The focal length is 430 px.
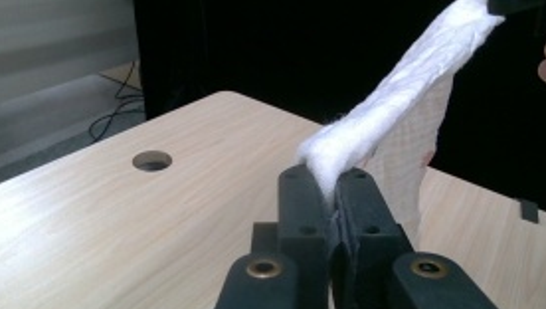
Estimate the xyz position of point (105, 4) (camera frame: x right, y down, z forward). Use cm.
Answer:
(-63.8, -56.9, 166.9)

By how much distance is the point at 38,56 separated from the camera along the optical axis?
1.518 meters

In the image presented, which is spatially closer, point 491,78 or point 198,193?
point 198,193

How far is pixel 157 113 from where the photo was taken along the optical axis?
158.7 centimetres

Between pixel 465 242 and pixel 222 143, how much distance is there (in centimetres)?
33.8

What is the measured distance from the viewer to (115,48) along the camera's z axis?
5.843 ft

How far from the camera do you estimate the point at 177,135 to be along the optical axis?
61.2cm

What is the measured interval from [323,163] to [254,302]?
5.5cm

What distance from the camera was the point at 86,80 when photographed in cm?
221.9

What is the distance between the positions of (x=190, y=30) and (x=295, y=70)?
1.201 ft

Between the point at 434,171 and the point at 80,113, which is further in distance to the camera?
the point at 80,113

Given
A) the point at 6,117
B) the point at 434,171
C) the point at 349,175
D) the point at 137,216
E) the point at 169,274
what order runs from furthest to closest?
the point at 6,117
the point at 434,171
the point at 137,216
the point at 169,274
the point at 349,175

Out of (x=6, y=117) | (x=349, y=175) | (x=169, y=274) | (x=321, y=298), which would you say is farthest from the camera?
(x=6, y=117)

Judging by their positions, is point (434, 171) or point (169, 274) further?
point (434, 171)

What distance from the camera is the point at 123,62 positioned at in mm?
1844

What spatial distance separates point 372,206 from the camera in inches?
3.46

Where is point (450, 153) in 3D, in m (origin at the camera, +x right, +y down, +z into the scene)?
(0.528, -0.002, 1.271)

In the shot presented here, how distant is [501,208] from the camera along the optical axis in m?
0.540

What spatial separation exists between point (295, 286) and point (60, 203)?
0.463 meters

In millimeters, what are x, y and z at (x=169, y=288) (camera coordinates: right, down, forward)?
(-93, 120, 382)

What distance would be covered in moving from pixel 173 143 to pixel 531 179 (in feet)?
3.437

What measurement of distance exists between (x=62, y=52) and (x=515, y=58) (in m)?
1.474

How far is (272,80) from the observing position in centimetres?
138.5
